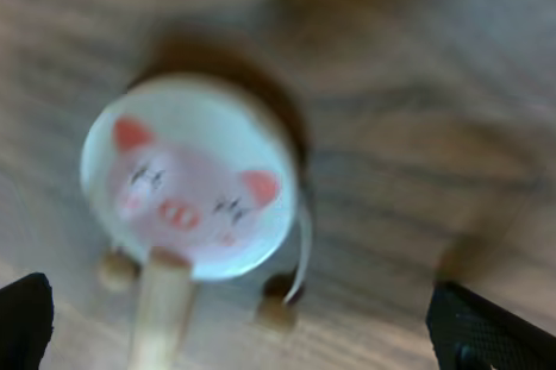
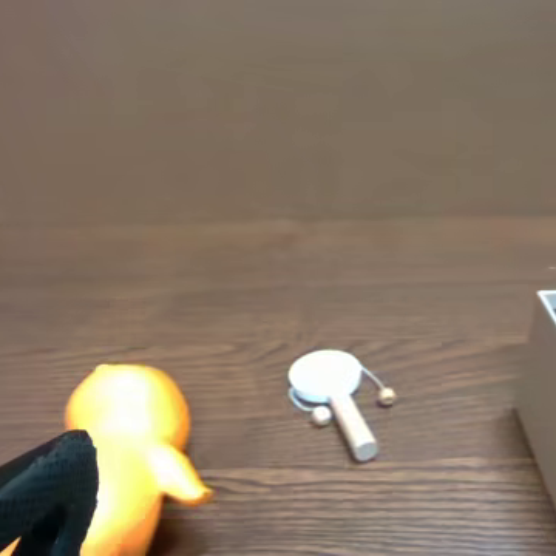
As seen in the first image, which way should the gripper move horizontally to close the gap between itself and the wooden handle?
Left.

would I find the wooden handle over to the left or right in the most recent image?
Right.

